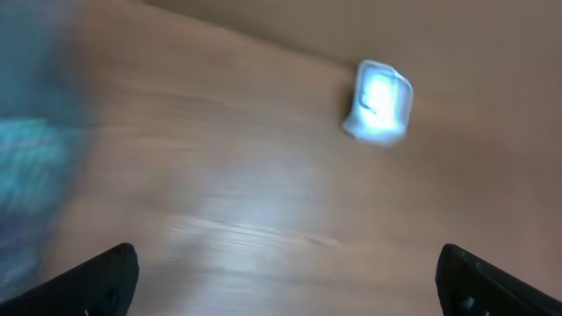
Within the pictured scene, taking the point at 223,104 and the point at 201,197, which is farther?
the point at 223,104

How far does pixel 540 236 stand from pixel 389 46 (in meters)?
0.605

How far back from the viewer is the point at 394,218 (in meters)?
0.574

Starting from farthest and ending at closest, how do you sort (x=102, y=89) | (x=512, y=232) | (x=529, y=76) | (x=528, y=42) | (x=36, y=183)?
(x=512, y=232) → (x=529, y=76) → (x=528, y=42) → (x=102, y=89) → (x=36, y=183)

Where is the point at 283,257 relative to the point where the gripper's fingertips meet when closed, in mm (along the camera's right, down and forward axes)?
(2, 133, 386)

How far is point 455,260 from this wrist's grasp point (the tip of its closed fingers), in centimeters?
5.3

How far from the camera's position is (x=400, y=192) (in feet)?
1.959

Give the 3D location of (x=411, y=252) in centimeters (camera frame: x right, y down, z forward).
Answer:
(25.7, 18.6, 56.4)

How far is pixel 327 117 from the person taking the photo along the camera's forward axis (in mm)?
594

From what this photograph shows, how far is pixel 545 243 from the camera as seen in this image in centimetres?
69.1

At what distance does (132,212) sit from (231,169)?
0.167 metres

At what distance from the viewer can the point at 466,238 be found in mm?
618

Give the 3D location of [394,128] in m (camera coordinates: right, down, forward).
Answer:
(0.221, -0.060, 0.558)

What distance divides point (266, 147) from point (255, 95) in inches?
4.29

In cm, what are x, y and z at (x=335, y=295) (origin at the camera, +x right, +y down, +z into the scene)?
(9.1, 23.6, 49.1)

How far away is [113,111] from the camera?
0.463m

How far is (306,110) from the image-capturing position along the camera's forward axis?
1.910ft

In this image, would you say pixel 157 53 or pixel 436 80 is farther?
pixel 436 80

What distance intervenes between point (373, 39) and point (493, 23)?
0.646ft

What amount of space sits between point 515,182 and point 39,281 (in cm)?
98.7

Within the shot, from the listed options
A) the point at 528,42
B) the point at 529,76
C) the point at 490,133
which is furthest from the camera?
the point at 490,133

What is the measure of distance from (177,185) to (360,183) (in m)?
0.345

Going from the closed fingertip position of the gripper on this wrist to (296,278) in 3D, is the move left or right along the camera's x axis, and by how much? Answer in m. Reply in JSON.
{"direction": "right", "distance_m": 0.025}

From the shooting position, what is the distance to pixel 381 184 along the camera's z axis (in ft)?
1.928

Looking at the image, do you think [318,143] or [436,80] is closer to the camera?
[318,143]

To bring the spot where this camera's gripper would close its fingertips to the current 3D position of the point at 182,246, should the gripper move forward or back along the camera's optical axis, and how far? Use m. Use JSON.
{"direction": "forward", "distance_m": 0.343}

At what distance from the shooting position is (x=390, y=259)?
21.43 inches
